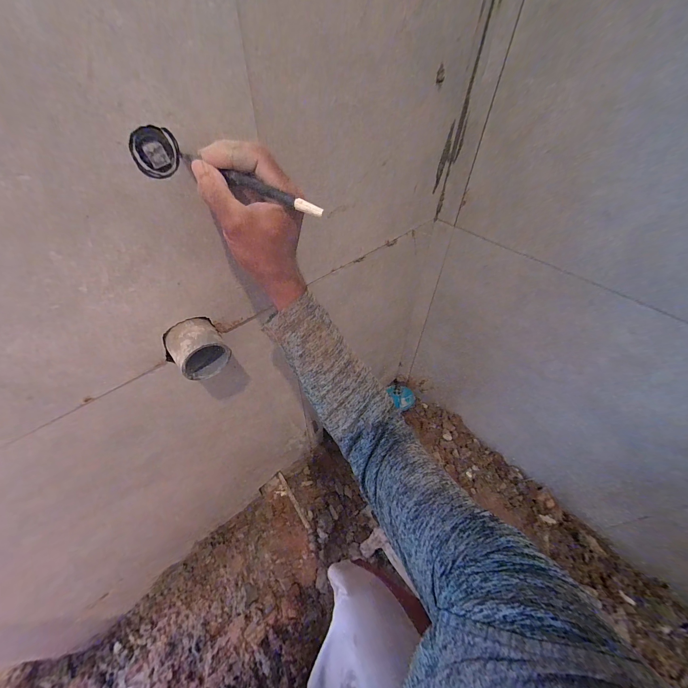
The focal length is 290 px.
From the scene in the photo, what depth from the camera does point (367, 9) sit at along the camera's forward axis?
288mm

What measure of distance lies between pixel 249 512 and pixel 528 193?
943 mm

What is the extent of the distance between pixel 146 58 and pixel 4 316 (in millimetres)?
220

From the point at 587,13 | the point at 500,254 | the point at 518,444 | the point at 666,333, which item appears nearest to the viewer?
the point at 587,13

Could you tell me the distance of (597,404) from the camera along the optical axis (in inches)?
22.74

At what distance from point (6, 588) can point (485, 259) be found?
0.919 meters

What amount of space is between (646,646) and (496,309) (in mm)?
716

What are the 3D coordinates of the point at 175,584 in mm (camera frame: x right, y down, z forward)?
(-380, 540, 654)

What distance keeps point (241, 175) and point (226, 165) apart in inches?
0.50

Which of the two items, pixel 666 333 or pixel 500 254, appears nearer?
pixel 666 333

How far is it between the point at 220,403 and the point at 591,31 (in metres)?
0.687

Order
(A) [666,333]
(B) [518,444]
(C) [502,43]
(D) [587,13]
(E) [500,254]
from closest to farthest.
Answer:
(D) [587,13] → (C) [502,43] → (A) [666,333] → (E) [500,254] → (B) [518,444]

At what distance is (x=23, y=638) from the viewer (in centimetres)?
46.5

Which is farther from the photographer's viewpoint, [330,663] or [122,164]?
[330,663]

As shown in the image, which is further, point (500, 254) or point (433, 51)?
point (500, 254)

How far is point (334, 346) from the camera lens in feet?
1.072

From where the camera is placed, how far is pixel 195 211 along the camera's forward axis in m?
0.279

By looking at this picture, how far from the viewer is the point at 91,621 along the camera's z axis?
0.549m

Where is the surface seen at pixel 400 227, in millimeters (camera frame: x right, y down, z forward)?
(107, -220, 550)

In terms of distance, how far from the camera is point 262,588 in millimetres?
620

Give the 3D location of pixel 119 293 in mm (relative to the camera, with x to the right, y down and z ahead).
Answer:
(-211, -48, 273)

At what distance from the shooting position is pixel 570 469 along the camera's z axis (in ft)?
2.333

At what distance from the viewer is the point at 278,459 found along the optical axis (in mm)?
734
